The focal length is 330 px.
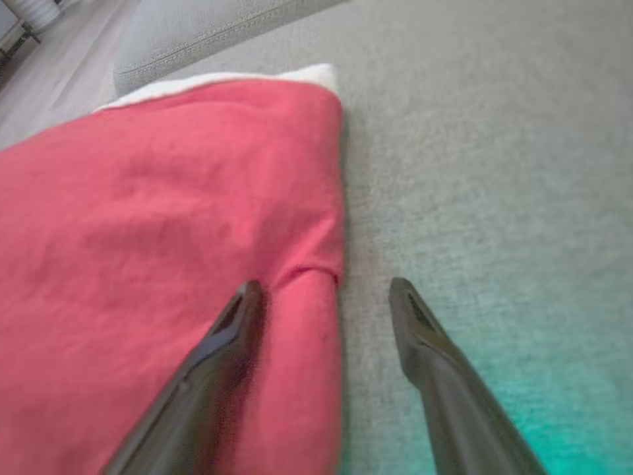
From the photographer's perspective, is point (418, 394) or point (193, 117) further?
point (193, 117)

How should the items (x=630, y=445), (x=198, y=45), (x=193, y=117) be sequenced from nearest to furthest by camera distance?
(x=630, y=445) → (x=193, y=117) → (x=198, y=45)

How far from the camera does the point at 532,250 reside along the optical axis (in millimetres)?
94

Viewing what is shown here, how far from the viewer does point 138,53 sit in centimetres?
43.3

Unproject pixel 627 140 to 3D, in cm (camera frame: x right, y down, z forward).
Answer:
(10.2, -3.2, 10.5)

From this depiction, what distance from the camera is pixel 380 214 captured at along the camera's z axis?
11.6 centimetres

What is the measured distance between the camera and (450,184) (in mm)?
115

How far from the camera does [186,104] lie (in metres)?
0.130

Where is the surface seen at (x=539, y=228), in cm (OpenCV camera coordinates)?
(6.7, -0.3, 9.7)

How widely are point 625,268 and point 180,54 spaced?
0.475 m

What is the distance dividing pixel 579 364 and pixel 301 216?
0.278ft

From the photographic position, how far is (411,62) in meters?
0.161

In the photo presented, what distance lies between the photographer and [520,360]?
3.17 inches

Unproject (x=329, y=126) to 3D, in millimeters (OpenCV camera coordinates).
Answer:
(5, -41, 124)

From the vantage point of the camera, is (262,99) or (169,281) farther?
(262,99)

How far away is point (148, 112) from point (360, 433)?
0.140 m

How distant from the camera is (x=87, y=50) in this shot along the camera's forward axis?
1.757m

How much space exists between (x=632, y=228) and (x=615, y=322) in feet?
0.098

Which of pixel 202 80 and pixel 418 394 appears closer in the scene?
pixel 418 394

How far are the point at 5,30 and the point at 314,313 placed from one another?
3.094 metres

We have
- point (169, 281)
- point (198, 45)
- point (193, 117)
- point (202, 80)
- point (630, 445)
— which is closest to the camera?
point (630, 445)

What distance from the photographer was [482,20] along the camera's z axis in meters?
0.165

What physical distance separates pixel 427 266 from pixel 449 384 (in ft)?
0.132
